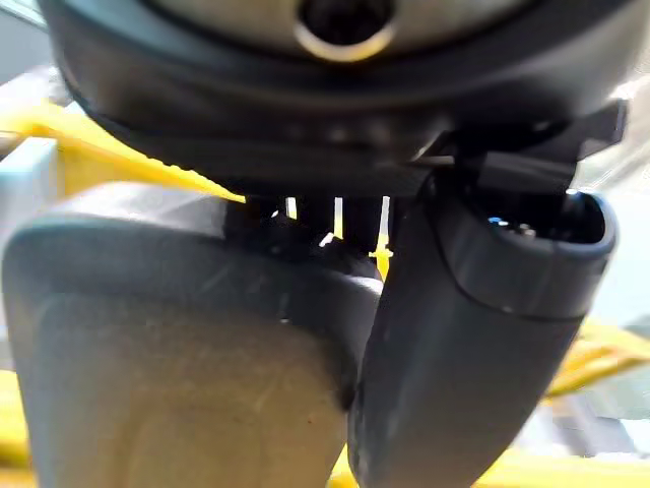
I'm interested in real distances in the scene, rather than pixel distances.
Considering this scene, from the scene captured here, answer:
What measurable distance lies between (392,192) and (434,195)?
0.050 ft

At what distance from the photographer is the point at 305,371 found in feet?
0.279

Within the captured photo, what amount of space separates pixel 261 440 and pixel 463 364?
2.65 inches

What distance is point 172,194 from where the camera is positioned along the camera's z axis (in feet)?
0.286

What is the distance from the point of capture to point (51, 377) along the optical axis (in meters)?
0.084

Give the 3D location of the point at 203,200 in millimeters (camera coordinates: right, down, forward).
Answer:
(-39, -16, 90)

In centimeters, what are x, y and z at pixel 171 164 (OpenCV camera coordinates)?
(-3.6, -1.9, 6.5)

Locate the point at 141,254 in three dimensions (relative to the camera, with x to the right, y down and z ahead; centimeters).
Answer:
(-4.8, 0.0, 7.5)

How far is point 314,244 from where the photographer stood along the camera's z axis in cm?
9.3

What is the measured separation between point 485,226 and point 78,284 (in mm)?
92

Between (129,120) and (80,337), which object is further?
(80,337)

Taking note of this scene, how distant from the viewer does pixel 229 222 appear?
0.085 meters

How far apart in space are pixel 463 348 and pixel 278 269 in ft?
0.156

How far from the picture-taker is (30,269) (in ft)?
0.242

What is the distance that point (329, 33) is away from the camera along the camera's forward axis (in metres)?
0.043

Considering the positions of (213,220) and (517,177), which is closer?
(517,177)

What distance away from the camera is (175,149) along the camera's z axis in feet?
0.195

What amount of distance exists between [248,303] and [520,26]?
0.242 feet

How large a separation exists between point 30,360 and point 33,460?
1.78 inches

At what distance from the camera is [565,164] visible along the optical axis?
0.173 ft
